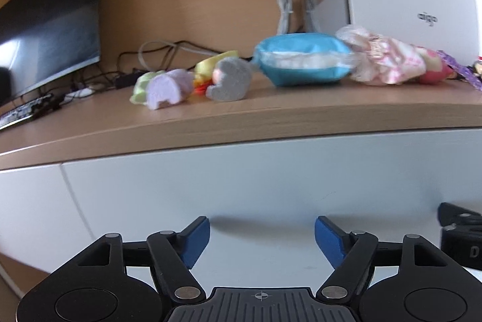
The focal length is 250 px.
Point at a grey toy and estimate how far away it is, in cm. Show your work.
Location: (228, 80)
Opposite edges: (212, 73), (249, 87)
Size in the image = sqrt((249 - 212)^2 + (87 - 73)^2) = 40 px
Real size: about 2.5 cm
Depth = focal length * real size / size in the image = 250 * 2.5 / 40 = 15.6 cm
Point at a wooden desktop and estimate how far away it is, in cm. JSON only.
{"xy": [227, 120], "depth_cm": 13.7}
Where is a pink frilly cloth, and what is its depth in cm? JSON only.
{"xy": [386, 60], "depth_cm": 15.4}
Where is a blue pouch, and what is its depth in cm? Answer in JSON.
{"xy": [303, 63], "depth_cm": 16.3}
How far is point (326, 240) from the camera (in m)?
0.123
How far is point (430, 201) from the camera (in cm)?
15.7
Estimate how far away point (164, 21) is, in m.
0.572
